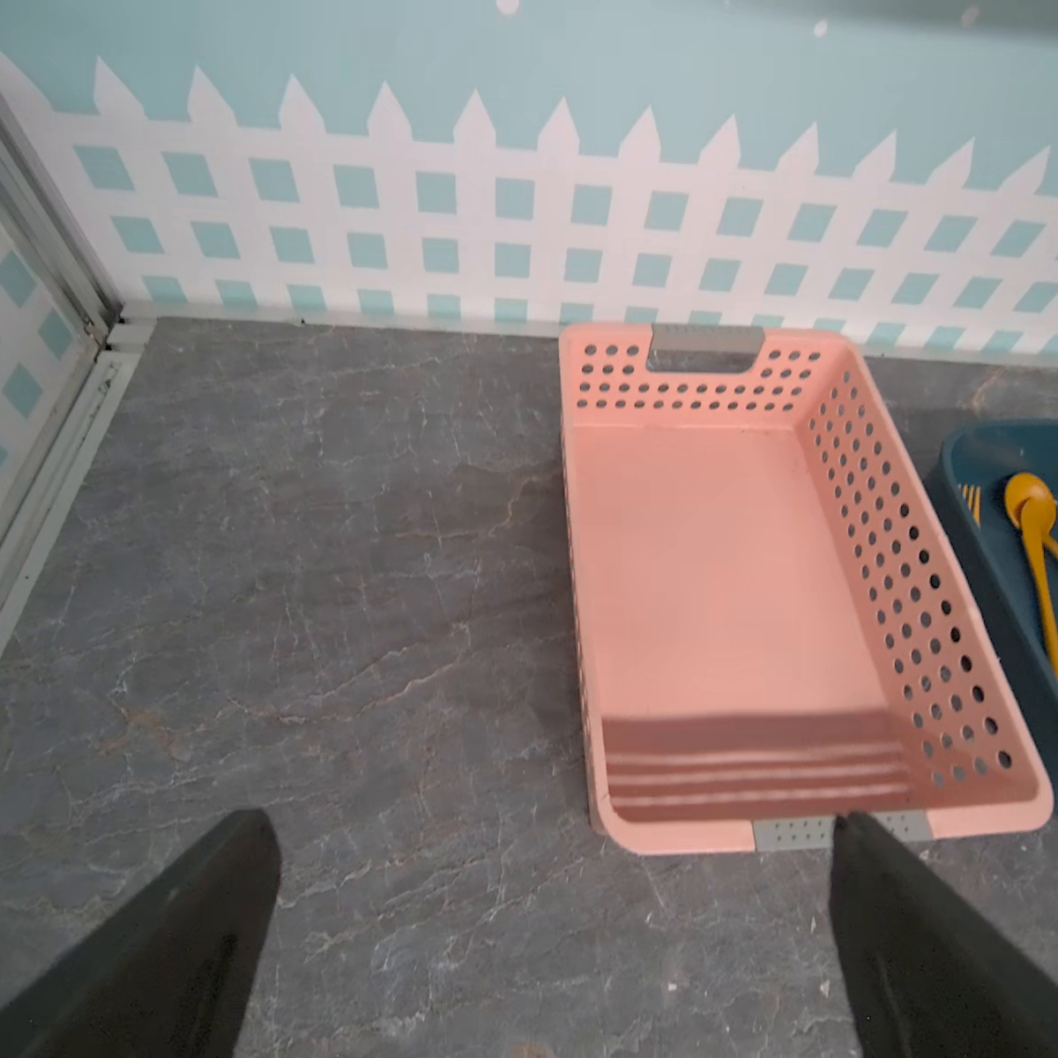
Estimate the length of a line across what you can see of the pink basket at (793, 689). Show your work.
Actual size ≈ 30.1 cm
Opposite edges: (786, 330), (823, 844)
Apparent size = √((823 − 786)² + (844 − 330)²) = 515 px
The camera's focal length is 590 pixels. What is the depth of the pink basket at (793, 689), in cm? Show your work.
Distance from the camera = focal length × actual size / apparent size = 590 × 30.1 / 515 = 34.5 cm
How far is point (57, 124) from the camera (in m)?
0.41
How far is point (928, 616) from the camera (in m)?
0.35
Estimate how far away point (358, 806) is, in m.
0.32
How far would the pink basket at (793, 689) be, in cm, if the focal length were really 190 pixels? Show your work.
Distance from the camera = focal length × actual size / apparent size = 190 × 30.1 / 515 = 11.1 cm
